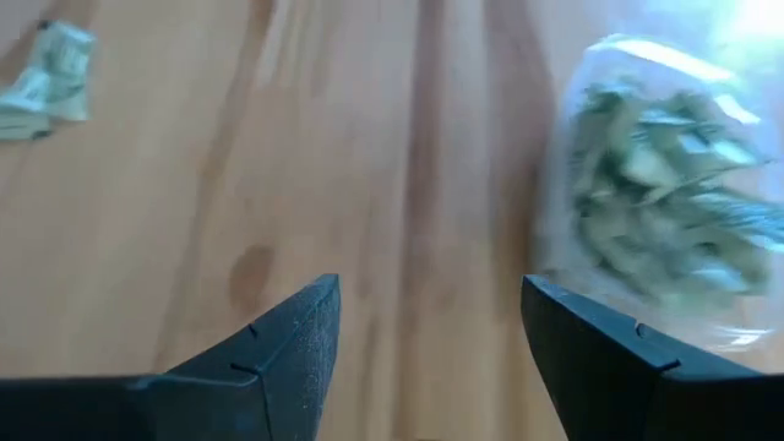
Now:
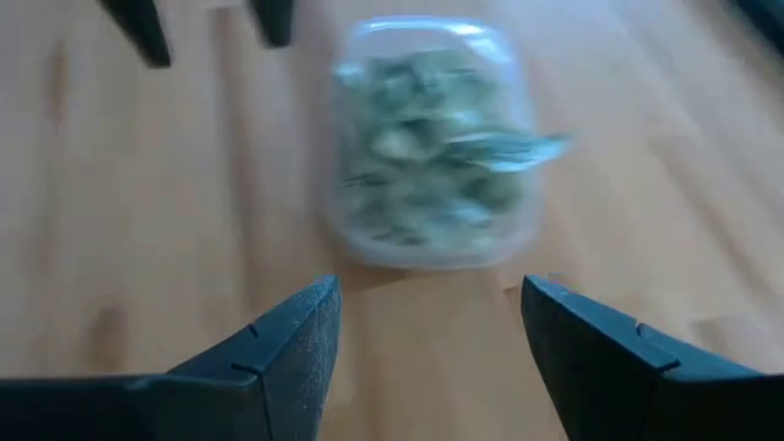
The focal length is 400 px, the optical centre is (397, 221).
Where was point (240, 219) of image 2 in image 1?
[413, 199]
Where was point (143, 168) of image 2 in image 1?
[327, 114]
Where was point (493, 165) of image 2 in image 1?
[753, 236]
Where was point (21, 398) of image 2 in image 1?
on the gripper
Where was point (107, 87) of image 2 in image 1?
[308, 24]
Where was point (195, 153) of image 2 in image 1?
[380, 116]
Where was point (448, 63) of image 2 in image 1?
[693, 106]
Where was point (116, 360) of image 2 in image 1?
[260, 303]
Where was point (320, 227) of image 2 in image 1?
[493, 235]
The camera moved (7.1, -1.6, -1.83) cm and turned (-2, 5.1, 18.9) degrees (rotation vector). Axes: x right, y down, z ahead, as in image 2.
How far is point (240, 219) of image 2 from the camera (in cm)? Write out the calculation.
Match in image 1: (413, 199)
Lens distortion: small
Corrected for the turn = (413, 199) rotated by (2, -5.1, -18.9) degrees = (368, 187)
Shift in x = 368 - 240 = 128 px
Pixels from centre = 368 - 397 = -29 px
Depth = (focal length * move right - pixels from centre * move ahead) / shift = (400 * 7.1 - (-29) * (-1.83)) / 128 = (2840 - 53.07) / 128 = 2786.93 / 128 = 21.8 cm
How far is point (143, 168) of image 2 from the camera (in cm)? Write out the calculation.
Match in image 1: (327, 114)
Lens distortion: small
Corrected for the turn = (327, 114) rotated by (2, -5.1, -18.9) degrees = (255, 132)
Shift in x = 255 - 143 = 112 px
Pixels from centre = 255 - 397 = -142 px
Depth = (focal length * move right - pixels from centre * move ahead) / shift = (400 * 7.1 - (-142) * (-1.83)) / 112 = (2840 - 259.86) / 112 = 2580.14 / 112 = 23.0 cm
